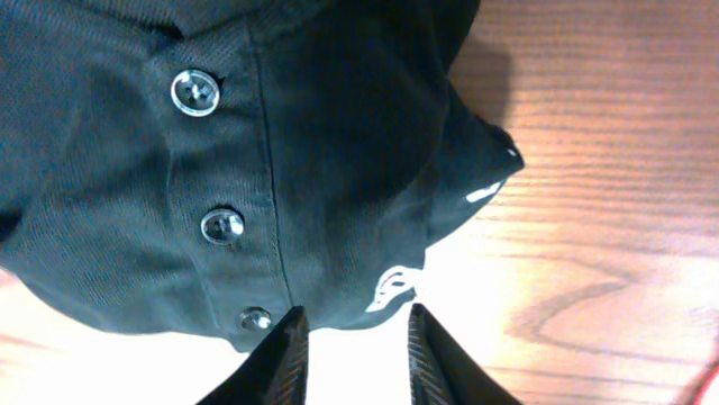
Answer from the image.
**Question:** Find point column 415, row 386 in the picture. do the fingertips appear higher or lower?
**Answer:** higher

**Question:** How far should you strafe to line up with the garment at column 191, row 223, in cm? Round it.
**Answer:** left by 5 cm

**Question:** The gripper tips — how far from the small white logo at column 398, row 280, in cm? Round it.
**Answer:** 4 cm

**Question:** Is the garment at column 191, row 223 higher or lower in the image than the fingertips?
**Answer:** higher

